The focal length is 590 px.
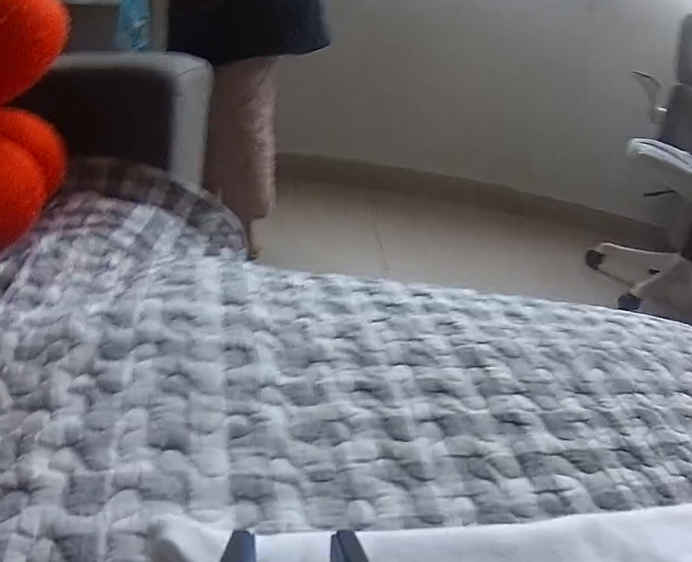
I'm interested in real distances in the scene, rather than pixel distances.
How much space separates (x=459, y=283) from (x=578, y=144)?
3.381 ft

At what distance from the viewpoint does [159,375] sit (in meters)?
0.275

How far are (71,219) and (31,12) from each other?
7.51 inches

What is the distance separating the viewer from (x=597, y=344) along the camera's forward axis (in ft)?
1.317

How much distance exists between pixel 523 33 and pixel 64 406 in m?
2.157

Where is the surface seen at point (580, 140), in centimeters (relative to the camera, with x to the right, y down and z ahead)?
(90.8, -57.9, 214.9)

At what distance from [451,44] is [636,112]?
780mm

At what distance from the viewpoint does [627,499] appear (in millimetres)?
260

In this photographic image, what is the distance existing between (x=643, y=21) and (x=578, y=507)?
7.640 feet

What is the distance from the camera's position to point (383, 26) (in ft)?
6.471

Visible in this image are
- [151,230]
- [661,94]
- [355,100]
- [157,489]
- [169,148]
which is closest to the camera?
[157,489]

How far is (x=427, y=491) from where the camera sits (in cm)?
24.4

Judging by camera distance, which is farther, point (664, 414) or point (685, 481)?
point (664, 414)

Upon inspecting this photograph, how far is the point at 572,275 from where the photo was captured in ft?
5.811

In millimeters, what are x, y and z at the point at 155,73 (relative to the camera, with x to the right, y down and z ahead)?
(-186, -221, 564)

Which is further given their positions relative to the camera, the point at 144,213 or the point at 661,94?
the point at 661,94

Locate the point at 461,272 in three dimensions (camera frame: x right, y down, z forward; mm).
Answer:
(316, -29, 1616)

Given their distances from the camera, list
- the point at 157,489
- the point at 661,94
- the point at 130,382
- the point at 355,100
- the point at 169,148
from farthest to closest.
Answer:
the point at 355,100
the point at 661,94
the point at 169,148
the point at 130,382
the point at 157,489

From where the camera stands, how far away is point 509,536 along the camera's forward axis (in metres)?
0.204

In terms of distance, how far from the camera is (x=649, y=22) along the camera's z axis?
1967 mm

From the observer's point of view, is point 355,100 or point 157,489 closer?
point 157,489

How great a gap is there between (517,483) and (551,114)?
83.30 inches

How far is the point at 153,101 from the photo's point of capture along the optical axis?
57.0cm
